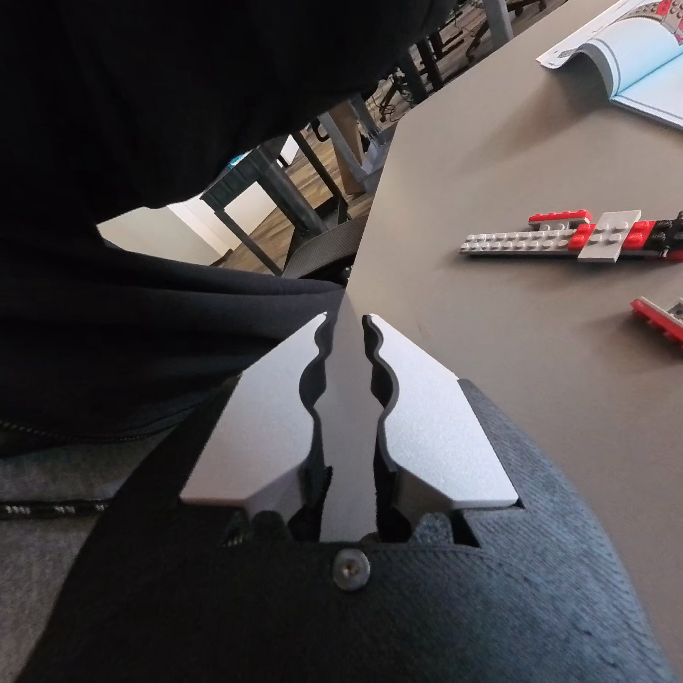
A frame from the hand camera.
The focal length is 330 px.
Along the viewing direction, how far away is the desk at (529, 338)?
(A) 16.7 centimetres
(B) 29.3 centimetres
A
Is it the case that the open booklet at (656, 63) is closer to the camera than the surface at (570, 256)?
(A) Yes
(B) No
B
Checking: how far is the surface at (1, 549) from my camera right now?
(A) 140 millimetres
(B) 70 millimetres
A
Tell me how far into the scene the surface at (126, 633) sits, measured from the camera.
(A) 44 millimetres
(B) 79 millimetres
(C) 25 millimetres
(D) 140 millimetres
A
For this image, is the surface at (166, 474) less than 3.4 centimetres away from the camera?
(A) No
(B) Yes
A
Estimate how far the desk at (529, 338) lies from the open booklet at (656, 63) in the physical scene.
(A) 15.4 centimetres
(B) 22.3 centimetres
B
